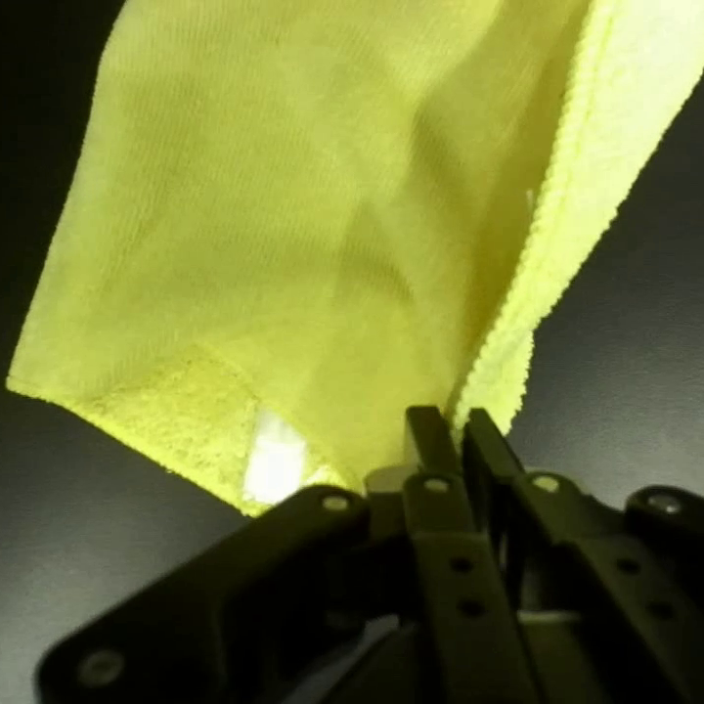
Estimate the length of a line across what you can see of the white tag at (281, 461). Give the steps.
True size ~ 1.9 cm
Opposite edges: (250, 454), (305, 467)
Size in pixels = sqrt((305 - 250)**2 + (467 - 454)**2) = 57 px
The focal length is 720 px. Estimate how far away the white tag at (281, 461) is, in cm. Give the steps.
Depth = focal length * true size / size in pixels = 720 * 1.9 / 57 = 24.0 cm
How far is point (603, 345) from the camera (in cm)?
23.4
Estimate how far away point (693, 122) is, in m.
0.22
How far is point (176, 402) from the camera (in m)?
0.23
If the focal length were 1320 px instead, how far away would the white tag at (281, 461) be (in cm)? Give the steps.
Depth = focal length * true size / size in pixels = 1320 * 1.9 / 57 = 44.0 cm
